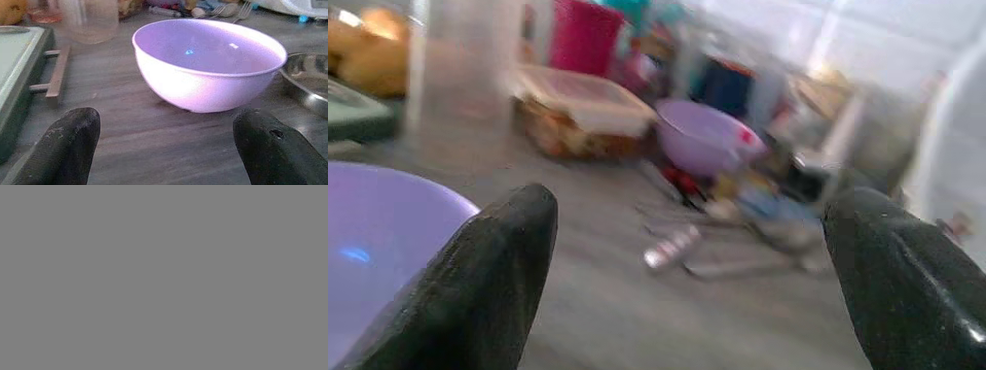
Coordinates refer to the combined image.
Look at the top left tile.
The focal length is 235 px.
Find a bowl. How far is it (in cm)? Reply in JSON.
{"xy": [207, 61], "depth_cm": 27.1}
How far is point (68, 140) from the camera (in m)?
0.07
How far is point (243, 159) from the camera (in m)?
0.09
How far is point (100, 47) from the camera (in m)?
0.35
